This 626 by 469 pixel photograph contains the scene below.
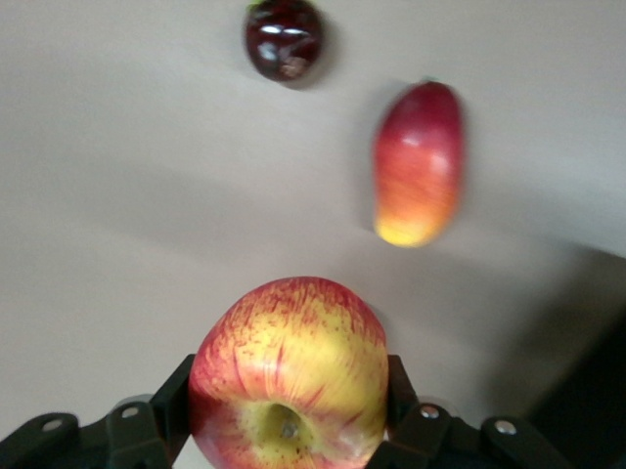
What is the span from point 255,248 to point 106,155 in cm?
17.2

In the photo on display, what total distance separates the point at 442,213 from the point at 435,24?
0.146 meters

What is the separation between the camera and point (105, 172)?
1.210ft

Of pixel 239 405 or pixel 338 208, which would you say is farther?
pixel 338 208

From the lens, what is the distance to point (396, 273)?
0.342 metres

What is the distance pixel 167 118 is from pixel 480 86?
0.880 feet

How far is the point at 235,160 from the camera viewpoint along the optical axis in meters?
0.342

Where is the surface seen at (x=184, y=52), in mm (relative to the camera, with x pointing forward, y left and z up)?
(327, 114, 162)

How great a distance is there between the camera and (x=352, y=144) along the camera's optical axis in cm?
32.1

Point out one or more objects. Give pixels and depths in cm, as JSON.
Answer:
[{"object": "mango", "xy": [418, 164], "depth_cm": 26.1}, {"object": "apple", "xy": [289, 362], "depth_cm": 11.9}]

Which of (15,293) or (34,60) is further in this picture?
(15,293)

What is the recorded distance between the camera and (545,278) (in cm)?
32.0

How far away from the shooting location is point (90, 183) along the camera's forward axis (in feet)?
1.229

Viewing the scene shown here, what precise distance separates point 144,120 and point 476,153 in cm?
29.5

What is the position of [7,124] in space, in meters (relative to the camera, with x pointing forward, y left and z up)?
(0.375, 0.308, 0.114)

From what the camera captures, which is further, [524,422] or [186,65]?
[186,65]

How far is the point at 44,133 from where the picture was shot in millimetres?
370

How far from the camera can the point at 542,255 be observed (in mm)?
315
